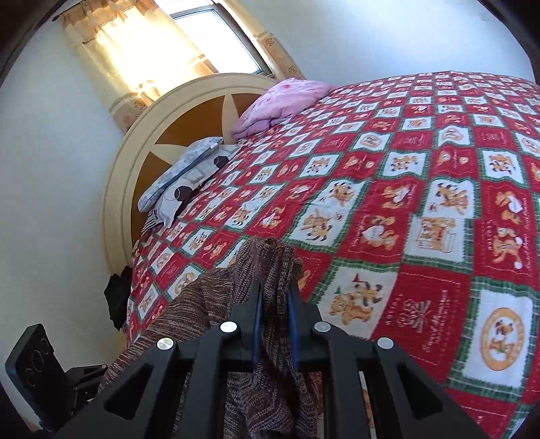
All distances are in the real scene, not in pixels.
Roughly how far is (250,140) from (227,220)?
71.3 cm

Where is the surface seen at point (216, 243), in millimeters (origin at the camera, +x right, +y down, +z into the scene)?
(-111, 23, 403)

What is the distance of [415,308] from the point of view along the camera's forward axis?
0.146 meters

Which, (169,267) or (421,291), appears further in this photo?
(169,267)

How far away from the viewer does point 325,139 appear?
1.665 ft

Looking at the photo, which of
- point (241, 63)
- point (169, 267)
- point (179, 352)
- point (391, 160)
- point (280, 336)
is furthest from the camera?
point (241, 63)

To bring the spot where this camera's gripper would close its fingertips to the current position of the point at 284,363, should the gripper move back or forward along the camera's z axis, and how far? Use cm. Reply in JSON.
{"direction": "back", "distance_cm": 3.4}

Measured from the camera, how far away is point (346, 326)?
6.80 inches

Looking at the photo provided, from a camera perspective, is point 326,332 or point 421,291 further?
point 421,291

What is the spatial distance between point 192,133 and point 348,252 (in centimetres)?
115.7

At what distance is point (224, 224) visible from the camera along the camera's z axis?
44.8cm

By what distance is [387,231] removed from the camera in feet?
0.729

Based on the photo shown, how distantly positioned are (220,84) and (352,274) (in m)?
1.388

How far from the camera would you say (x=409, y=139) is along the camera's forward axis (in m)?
0.316

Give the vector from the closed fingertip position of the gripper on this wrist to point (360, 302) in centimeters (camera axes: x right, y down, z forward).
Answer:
(8.7, 3.3, 5.4)

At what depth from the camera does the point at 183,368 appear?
0.203ft

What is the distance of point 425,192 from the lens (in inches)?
8.72

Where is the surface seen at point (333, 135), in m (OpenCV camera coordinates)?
(0.164, -0.257, 0.495)

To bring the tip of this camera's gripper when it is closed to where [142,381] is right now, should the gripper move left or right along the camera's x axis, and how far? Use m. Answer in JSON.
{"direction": "left", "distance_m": 0.048}

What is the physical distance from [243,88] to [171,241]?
1206mm

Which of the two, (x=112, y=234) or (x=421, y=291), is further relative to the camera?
(x=112, y=234)

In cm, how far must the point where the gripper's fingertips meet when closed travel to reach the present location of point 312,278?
11.6

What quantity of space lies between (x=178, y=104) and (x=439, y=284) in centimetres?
132.3

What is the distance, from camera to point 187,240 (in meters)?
0.495

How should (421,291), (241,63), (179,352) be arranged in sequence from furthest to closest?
(241,63), (421,291), (179,352)

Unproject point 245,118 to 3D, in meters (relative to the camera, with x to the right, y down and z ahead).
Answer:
(-0.160, -0.679, 1.098)

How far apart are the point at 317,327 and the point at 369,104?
0.746 m
